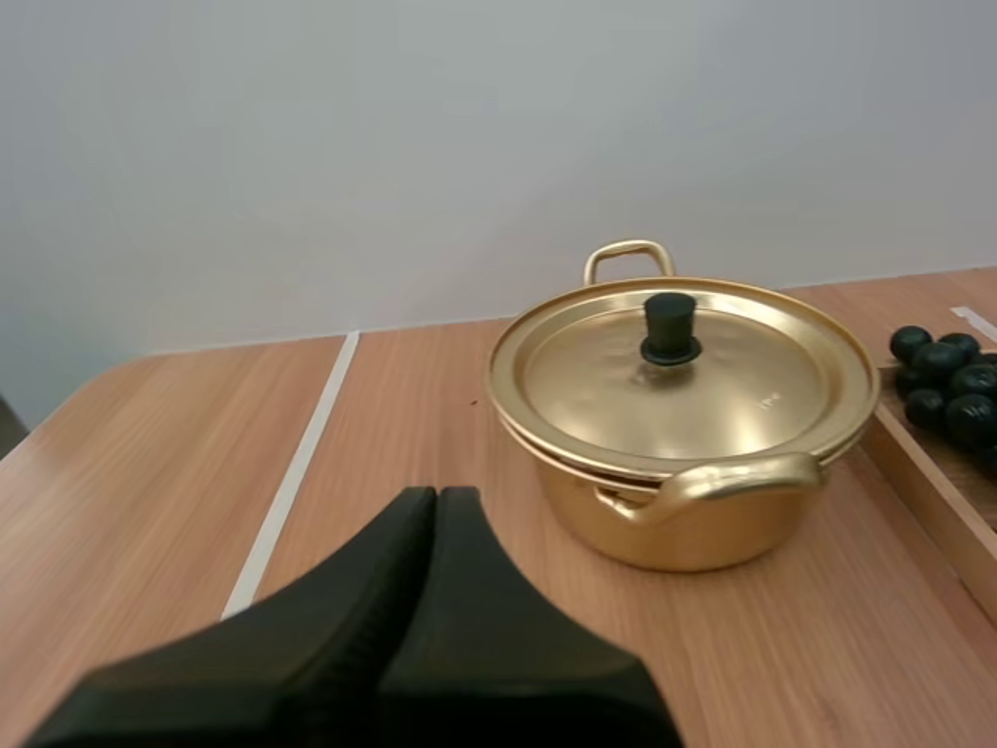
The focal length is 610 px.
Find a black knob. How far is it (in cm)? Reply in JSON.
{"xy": [672, 329], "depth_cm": 26.1}
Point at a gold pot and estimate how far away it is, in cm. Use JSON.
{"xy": [684, 423], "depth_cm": 24.1}
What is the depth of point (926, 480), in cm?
26.5
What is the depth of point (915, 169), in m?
0.432
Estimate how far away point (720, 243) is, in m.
0.464
